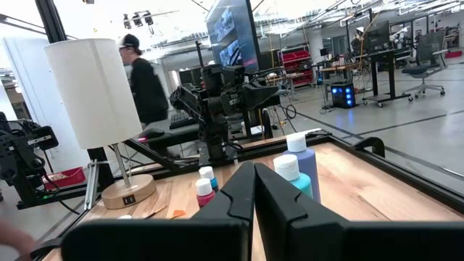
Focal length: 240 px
1. Placing a thin print of this photo face down on a lightbox and looking down through the paper, which side would the blue bottle at <305, 154> appear on: right or left?
left
2. If the red bottle at <205, 192>'s image x-coordinate (increasing rightward) were mistakenly reported using the blue bottle at <305, 154>'s, would the value be too large or too small?
too large
